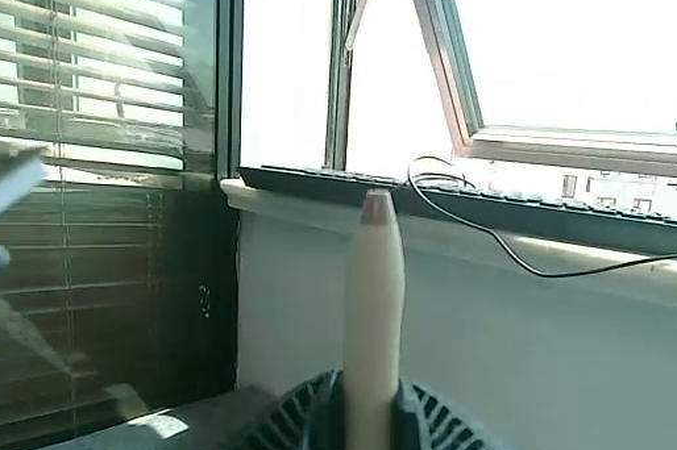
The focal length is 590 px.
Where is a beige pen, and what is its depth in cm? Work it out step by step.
Pixel: (376, 283)
Endpoints: (344, 390), (395, 392)
Span in pixels = √((395 - 344)² + (392 - 390)²) = 51 px
Physical span ≈ 1.0 cm
Distance = focal length · physical span / span in pixels = 590 · 1.0 / 51 = 11.6 cm
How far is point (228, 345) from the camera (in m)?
0.748
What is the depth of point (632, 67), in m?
0.736
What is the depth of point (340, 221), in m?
0.547
